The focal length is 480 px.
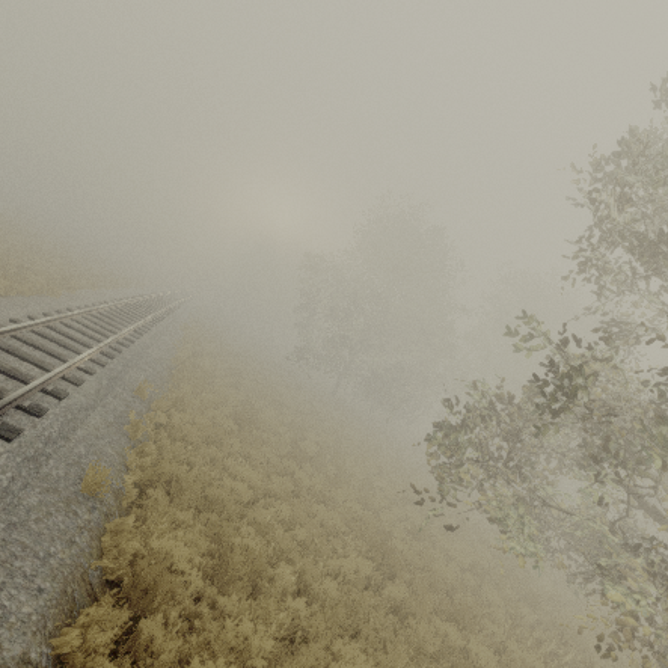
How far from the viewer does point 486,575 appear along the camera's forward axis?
49.7 feet

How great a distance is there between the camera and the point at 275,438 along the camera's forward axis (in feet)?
54.9

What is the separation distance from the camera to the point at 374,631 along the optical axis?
8.66 metres

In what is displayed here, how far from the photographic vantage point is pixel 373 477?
2030 cm

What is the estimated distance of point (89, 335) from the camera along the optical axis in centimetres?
1501

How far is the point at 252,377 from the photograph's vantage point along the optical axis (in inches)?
1049

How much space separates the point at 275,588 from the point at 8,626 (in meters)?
4.27

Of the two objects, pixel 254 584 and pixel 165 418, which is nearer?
pixel 254 584

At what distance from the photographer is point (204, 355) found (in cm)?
2506

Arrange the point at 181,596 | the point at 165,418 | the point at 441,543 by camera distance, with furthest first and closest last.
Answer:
1. the point at 441,543
2. the point at 165,418
3. the point at 181,596

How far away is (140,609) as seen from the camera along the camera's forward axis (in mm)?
6158

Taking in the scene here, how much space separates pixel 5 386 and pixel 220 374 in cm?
1548

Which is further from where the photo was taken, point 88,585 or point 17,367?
point 17,367

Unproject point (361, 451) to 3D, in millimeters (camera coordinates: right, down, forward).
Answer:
(1343, 5810, 24260)

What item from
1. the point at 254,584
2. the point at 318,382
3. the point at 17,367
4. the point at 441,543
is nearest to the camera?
the point at 254,584

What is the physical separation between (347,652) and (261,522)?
11.7 ft

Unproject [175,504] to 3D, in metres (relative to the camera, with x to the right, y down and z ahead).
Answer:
(-2.91, 3.12, 9.05)

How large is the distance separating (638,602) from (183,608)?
25.8ft

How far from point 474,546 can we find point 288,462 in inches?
318

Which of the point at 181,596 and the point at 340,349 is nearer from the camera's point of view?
the point at 181,596
